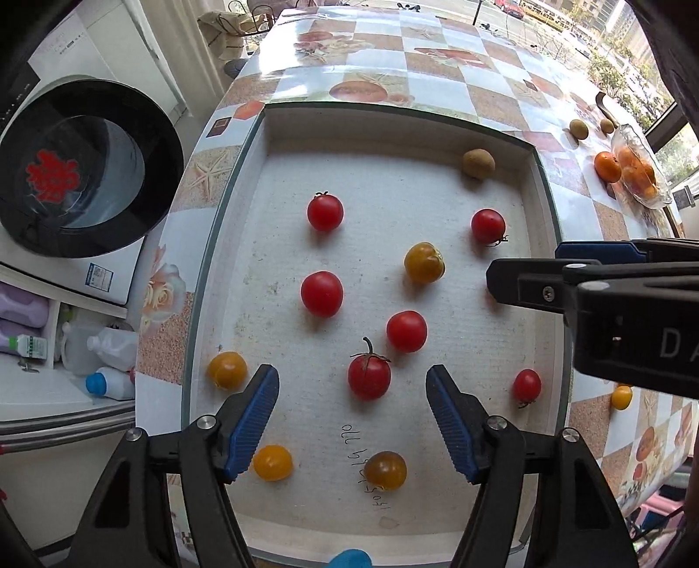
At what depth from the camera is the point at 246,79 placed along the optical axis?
0.21 metres

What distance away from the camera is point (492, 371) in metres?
0.14

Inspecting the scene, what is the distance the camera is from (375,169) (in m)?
0.17

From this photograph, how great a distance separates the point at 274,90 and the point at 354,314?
235 mm

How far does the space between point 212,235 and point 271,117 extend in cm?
10.4

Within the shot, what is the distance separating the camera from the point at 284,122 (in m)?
0.17

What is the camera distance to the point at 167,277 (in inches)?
6.35

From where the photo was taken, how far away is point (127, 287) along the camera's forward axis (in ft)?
2.21

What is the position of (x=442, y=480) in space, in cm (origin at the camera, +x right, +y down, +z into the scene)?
(5.5, 11.1, 13.0)

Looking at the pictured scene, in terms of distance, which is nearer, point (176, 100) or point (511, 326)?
point (511, 326)

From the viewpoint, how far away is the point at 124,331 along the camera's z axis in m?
0.55

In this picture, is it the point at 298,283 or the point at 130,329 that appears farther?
the point at 130,329

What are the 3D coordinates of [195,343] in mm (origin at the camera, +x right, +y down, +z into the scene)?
(-81, 23, 122)

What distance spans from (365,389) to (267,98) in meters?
0.26

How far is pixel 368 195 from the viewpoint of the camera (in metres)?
0.17

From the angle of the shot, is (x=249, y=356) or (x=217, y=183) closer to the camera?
(x=249, y=356)

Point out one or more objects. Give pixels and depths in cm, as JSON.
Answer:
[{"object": "stemmed red tomato", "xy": [368, 375], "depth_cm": 12.7}]

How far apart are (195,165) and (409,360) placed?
0.740 feet
